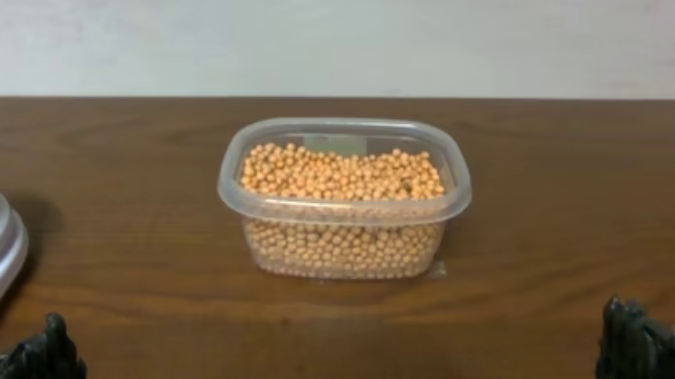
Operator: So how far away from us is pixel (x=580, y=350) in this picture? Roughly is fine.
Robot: ~31 cm
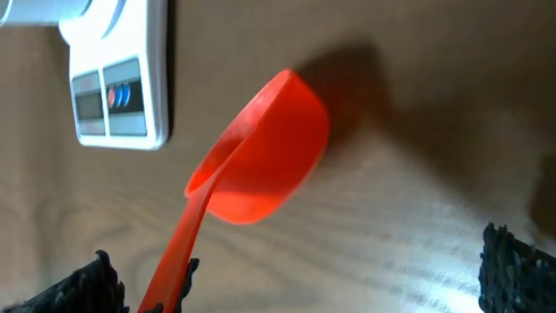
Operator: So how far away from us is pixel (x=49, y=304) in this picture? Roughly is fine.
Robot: ~8 cm
